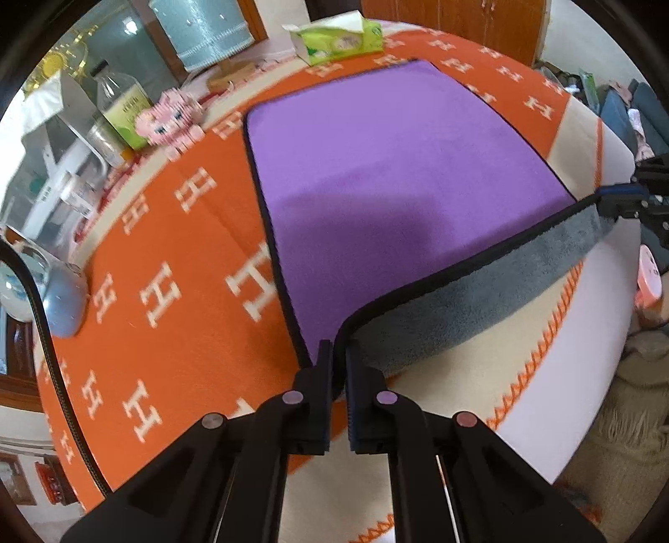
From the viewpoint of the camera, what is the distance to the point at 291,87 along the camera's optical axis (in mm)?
285

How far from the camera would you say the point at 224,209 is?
21.8 cm

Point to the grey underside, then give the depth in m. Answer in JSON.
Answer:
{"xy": [501, 276], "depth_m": 0.127}

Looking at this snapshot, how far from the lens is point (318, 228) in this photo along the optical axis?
188 mm

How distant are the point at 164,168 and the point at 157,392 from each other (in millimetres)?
282

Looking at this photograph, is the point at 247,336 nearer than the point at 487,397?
No

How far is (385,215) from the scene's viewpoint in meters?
0.183

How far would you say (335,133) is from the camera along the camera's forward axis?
223 mm

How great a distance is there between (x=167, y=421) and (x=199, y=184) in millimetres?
238

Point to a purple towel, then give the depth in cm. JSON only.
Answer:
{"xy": [389, 176], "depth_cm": 19.5}

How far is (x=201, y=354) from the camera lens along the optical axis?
175 mm

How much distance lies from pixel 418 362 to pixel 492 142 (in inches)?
8.89

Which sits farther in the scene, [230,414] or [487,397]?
[230,414]

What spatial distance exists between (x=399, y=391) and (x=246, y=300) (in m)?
0.124

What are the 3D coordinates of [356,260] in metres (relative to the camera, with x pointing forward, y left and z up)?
(0.175, -0.016, 0.015)

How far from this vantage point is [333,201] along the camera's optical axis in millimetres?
194

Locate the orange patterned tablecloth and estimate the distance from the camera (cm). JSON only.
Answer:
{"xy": [167, 258], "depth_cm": 21.3}

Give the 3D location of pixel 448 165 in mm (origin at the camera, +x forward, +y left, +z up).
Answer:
(192, -101, 103)

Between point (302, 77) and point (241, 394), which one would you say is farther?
point (302, 77)

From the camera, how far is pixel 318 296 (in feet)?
0.560
